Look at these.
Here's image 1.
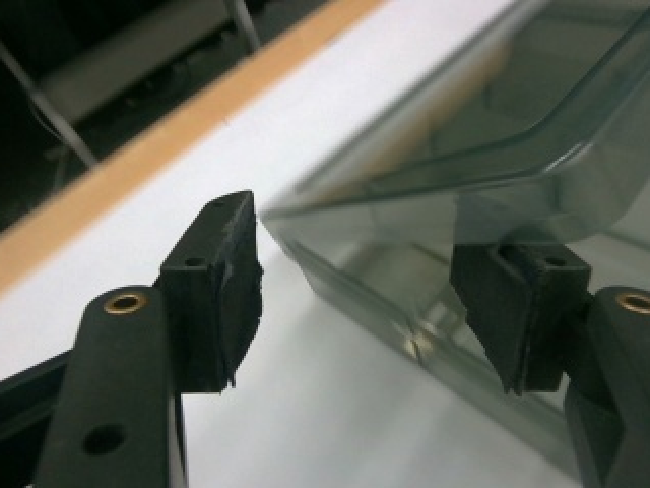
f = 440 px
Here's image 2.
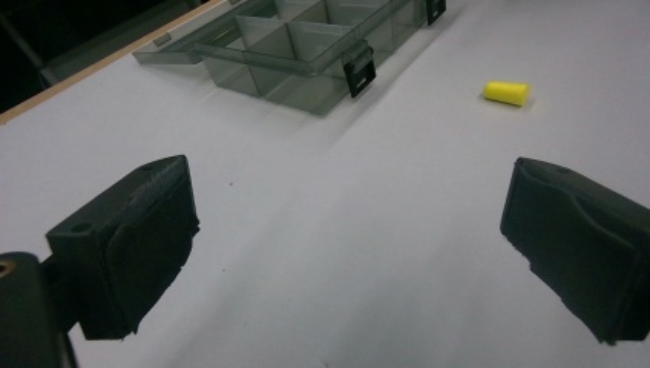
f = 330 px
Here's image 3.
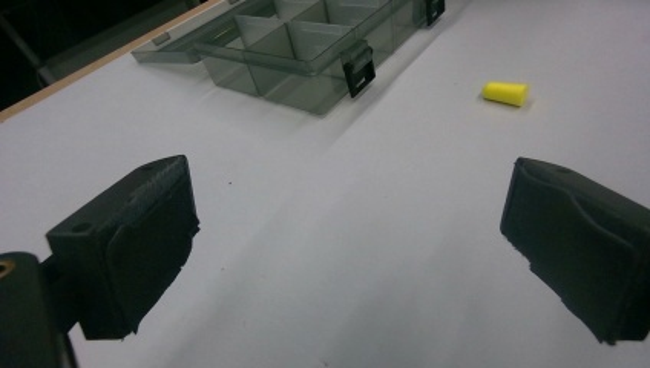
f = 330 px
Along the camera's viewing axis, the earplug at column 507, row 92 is 0.197 m out.
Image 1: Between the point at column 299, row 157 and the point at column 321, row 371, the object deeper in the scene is the point at column 299, row 157.
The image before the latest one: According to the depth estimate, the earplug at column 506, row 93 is 0.198 m from the camera.
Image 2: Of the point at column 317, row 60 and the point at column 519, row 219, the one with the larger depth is the point at column 317, row 60.
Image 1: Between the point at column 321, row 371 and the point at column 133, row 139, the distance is 1.782 m.
